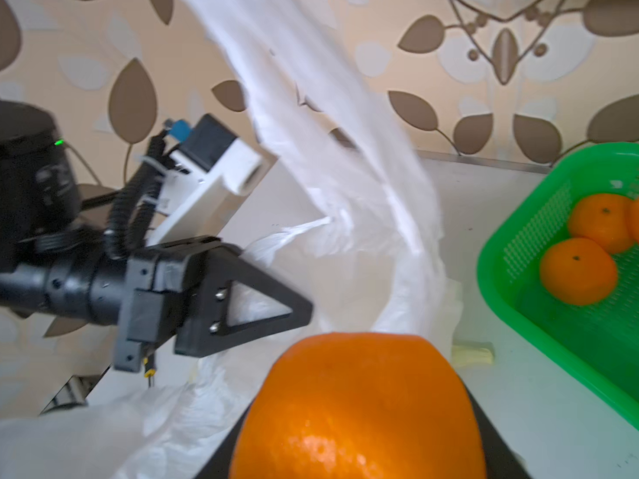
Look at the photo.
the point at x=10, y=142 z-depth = 18.2 centimeters.
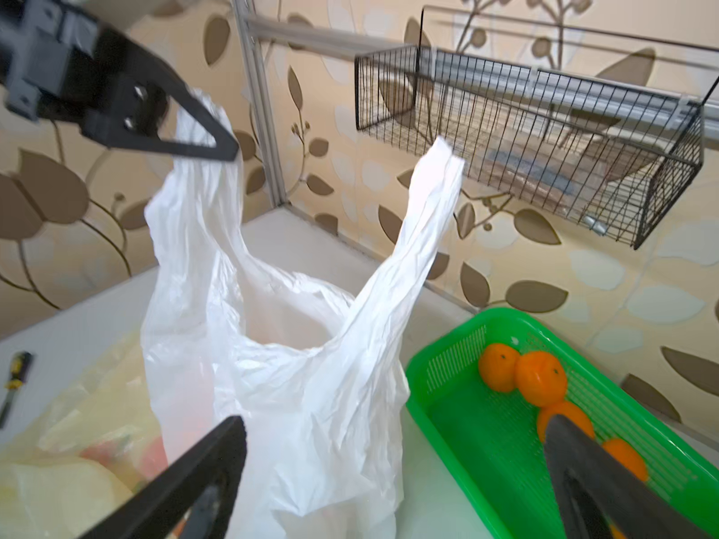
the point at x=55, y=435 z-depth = 47.7 centimeters.
